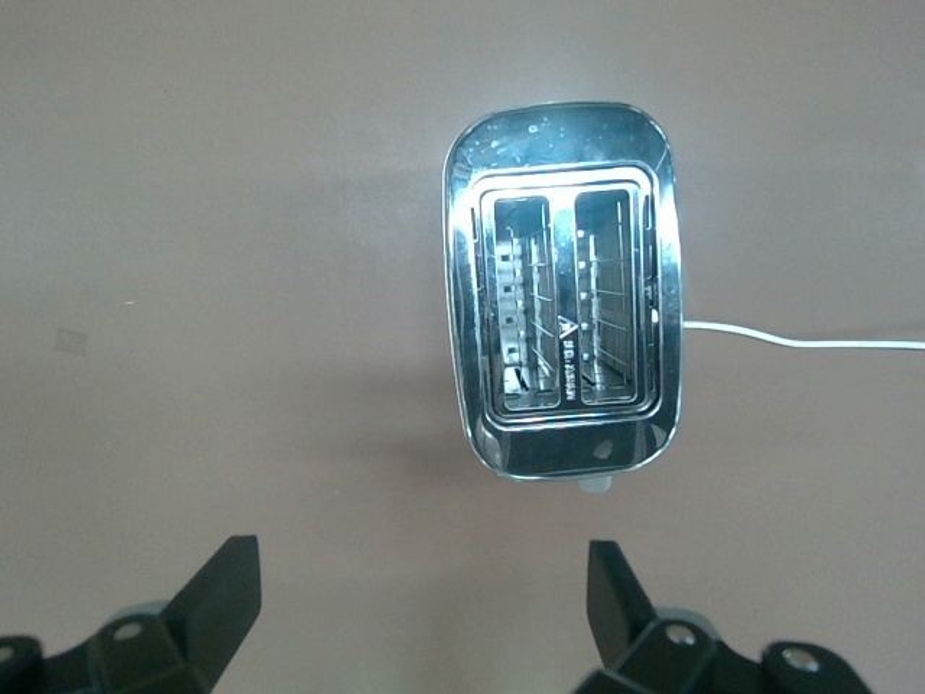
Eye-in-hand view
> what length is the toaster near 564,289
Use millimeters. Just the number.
247
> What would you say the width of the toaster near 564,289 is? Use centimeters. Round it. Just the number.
16
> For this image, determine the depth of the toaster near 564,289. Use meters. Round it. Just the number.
0.37
